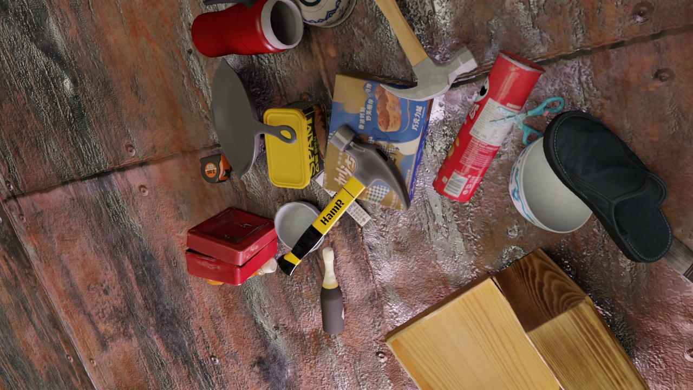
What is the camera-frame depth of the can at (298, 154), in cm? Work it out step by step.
Opposite edges: (295, 101), (295, 188)
Physical span across the view ≈ 15.3 cm
Apparent span = 188 - 101 = 87 px
Focal length ≈ 500 px
Depth = focal length · physical span / apparent span = 500 · 15.3 / 87 = 87.9 cm
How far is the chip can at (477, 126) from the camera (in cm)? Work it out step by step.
Opposite edges: (524, 57), (452, 199)
Physical span across the view ≈ 24.5 cm
Apparent span = √((524 - 452)² + (199 - 57)²) = 159 px
Depth = focal length · physical span / apparent span = 500 · 24.5 / 159 = 77.0 cm
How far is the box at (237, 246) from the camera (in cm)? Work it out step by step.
Opposite edges: (186, 245), (277, 245)
Physical span across the view ≈ 17.8 cm
Apparent span = 277 - 186 = 91 px
Depth = focal length · physical span / apparent span = 500 · 17.8 / 91 = 97.8 cm
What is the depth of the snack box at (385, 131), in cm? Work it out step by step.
Opposite edges: (385, 76), (361, 199)
Physical span across the view ≈ 21.1 cm
Apparent span = √((385 - 361)² + (199 - 76)²) = 125 px
Depth = focal length · physical span / apparent span = 500 · 21.1 / 125 = 84.4 cm
